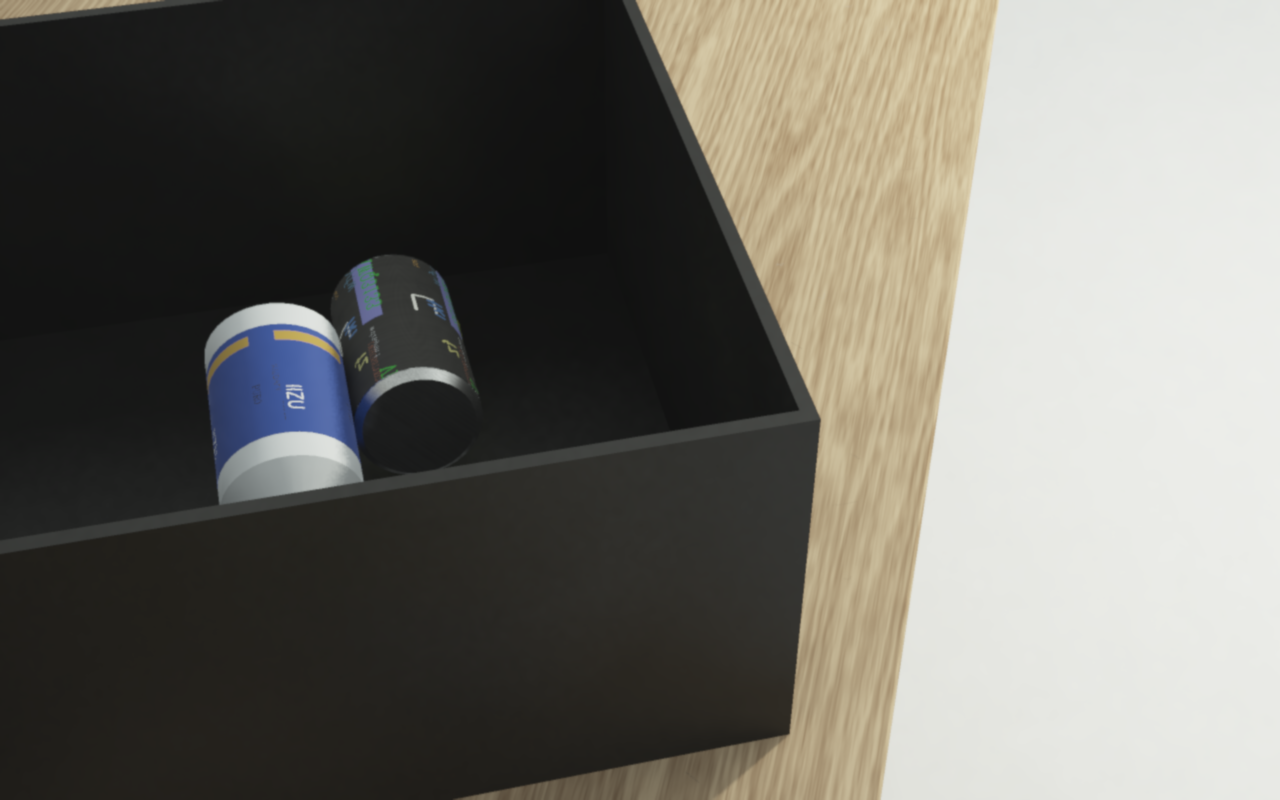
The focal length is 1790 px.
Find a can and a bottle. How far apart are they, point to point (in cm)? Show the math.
Can: at (405, 366), depth: about 89.3 cm
Bottle: at (279, 404), depth: about 85.8 cm
Difference across the image: about 5.9 cm
Depth difference = 89.3 - 85.8 = 3.5 cm
Distance = sqrt(difference across the image^2 + depth difference^2) = sqrt(5.9^2 + 3.5^2) = 6.9 cm
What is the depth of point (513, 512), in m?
0.744
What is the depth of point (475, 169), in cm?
110.5
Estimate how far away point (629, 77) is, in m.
1.006
